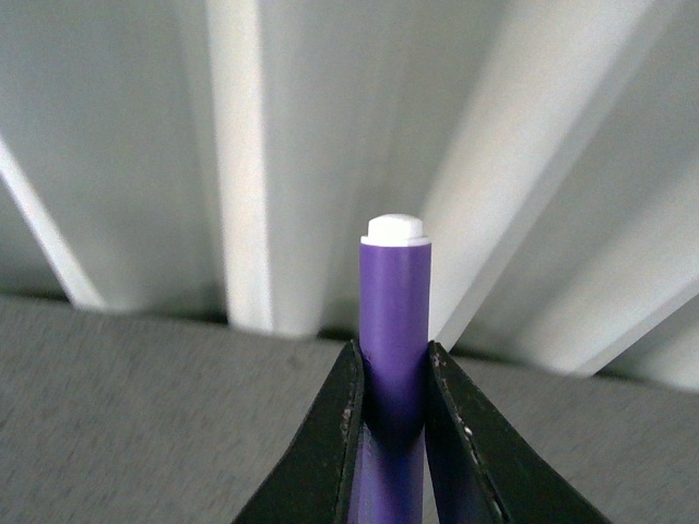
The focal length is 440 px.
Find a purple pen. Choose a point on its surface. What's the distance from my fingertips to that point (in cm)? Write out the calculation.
Where the fingertips would meet: pixel (387, 360), depth ≈ 10.2 cm
Purple pen: pixel (394, 251), depth ≈ 8.6 cm
Ahead = object depth - fingertip depth = 8.6 - 10.2 = -1.6 cm
Right of the fingertips ≈ 0.0 cm
Down from the fingertips ≈ -2.5 cm
Straight-line distance = sqrt(ahead^2 + right^2 + down^2) = sqrt((-1.6)^2 + 0.0^2 + (-2.5)^2) = 3.0 cm
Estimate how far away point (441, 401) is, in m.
0.078
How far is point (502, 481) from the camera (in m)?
0.061
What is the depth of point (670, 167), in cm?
28.7
